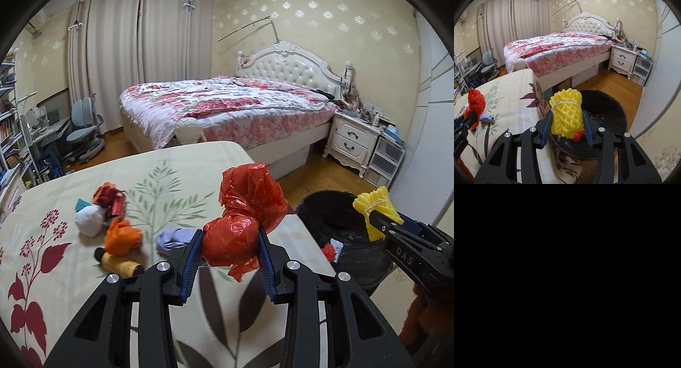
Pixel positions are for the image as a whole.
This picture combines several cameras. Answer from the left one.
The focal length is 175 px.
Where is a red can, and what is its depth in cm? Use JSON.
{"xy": [117, 204], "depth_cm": 22.3}
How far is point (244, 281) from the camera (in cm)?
17.1
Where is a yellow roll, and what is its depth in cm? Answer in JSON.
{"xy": [376, 198], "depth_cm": 16.0}
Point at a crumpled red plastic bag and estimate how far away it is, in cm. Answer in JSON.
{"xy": [244, 224], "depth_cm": 10.6}
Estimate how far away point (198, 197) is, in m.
0.274
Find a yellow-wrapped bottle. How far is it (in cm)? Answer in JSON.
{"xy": [119, 262], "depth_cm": 15.1}
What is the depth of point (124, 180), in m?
0.304
